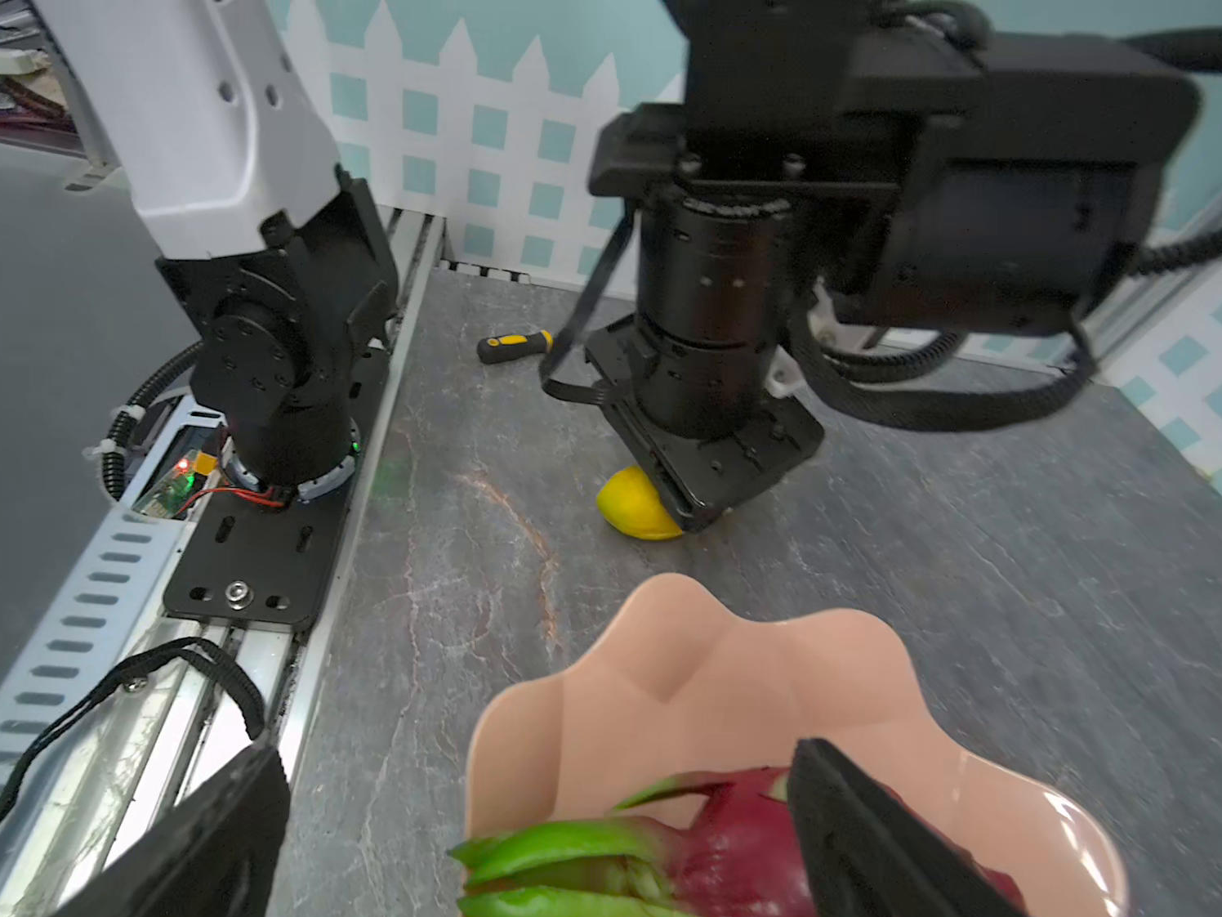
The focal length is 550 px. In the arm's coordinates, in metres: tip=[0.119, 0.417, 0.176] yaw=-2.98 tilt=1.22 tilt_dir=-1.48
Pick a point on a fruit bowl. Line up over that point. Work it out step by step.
Fruit bowl: at (701, 611)
Where the gripper would land: (469, 887)
Gap right in the picture ~ 0.096 m
Gap up in the picture ~ 0.096 m
Picture right, in the arm's axes = (cos(yaw), sin(yaw)) = (cos(-2.98), sin(-2.98)) = (-0.987, -0.161)
Picture up, in the arm's axes = (-sin(yaw), cos(yaw)) = (0.161, -0.987)
Move = gap right * picture right + gap up * picture up = 0.096 * (-0.987, -0.161) + 0.096 * (0.161, -0.987) = (-0.079, -0.110) m
Goal = tip + move = (0.119, 0.417) + (-0.079, -0.110) = (0.040, 0.307) m
Distance to move = sqrt((-0.079)**2 + (-0.110)**2) = 0.135 m
Lined up before moving (within 0.02 m)? 0.135 >= 0.02, so no
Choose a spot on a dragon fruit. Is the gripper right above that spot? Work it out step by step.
Dragon fruit: at (725, 856)
Where the gripper would land: (469, 887)
Gap right in the picture ~ 0.080 m
Gap up in the picture ~ 0.006 m
Picture right, in the arm's axes = (cos(yaw), sin(yaw)) = (cos(-2.98), sin(-2.98)) = (-0.987, -0.161)
Picture up, in the arm's axes = (-sin(yaw), cos(yaw)) = (0.161, -0.987)
Move = gap right * picture right + gap up * picture up = 0.080 * (-0.987, -0.161) + 0.006 * (0.161, -0.987) = (-0.078, -0.019) m
Goal = tip + move = (0.119, 0.417) + (-0.078, -0.019) = (0.041, 0.398) m
Distance to move = sqrt((-0.078)**2 + (-0.019)**2) = 0.080 m
Lined up (within 0.02 m)? 0.080 >= 0.02, so no
